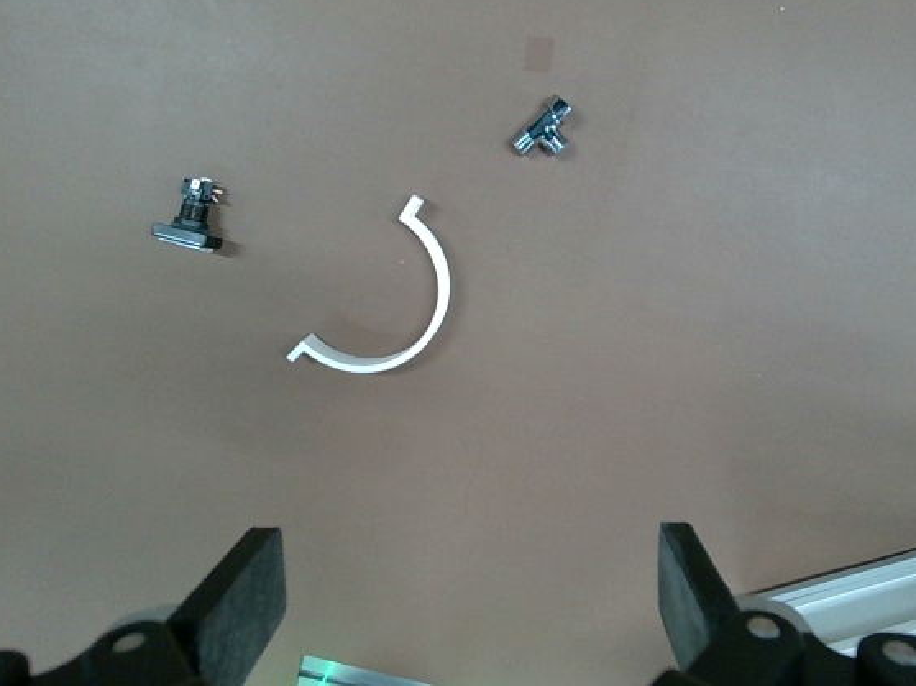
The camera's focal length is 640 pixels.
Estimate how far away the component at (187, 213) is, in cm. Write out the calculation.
Real span ~ 6.2 cm
Endpoints: (187, 179), (187, 246)
Span in the image = 246 - 179 = 67 px
Depth = focal length * real span / span in the image = 640 * 6.2 / 67 = 59.2 cm
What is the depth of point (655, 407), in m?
0.608
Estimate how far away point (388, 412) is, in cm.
61.6
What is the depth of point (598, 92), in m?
0.566
